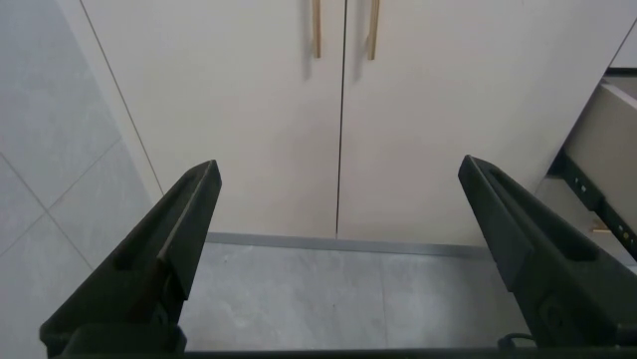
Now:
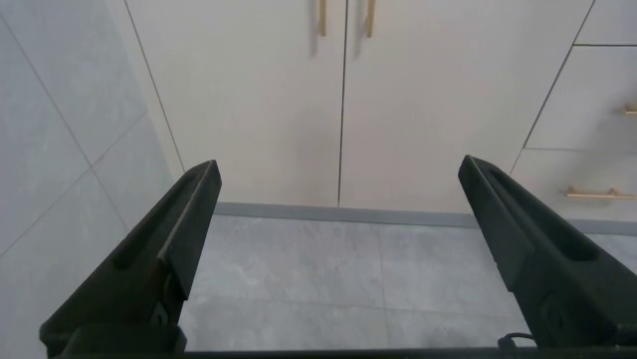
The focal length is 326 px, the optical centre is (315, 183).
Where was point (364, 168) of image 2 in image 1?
[365, 199]
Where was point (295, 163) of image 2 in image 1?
[288, 193]
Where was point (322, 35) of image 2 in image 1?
[317, 57]
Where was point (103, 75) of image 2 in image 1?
[62, 103]
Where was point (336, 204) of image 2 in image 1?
[335, 236]
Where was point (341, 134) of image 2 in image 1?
[340, 163]
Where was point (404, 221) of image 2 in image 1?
[408, 251]
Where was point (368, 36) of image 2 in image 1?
[370, 58]
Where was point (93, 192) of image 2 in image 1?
[49, 240]
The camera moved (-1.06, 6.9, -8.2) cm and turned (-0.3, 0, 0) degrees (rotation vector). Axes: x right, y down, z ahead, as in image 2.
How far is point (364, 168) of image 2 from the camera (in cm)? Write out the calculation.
Match in image 1: (365, 199)
Lens distortion: small
With the camera's turn undone = (365, 199) rotated by (0.3, 0, 0) degrees = (365, 197)
Shift in y = 197 - 168 = 29 px
Pixels from centre = 197 - 183 = 14 px
Depth = (focal length * move down - pixels from centre * move ahead) / shift = (326 * 6.9 - 14 * (-8.2)) / 29 = (2249.4 - (-114.8)) / 29 = 2364.2 / 29 = 81.5 cm
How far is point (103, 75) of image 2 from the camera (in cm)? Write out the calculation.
Match in image 1: (62, 103)
Lens distortion: small
With the camera's turn undone = (62, 103) rotated by (0.3, 0, 0) degrees = (62, 101)
Shift in x = 62 - 103 = -41 px
Pixels from centre = 62 - 315 = -253 px
Depth = (focal length * move right - pixels from centre * move ahead) / shift = (326 * (-1.06) - (-253) * (-8.2)) / (-41) = (-345.56 - 2074.6) / (-41) = -2420.16 / (-41) = 59.0 cm
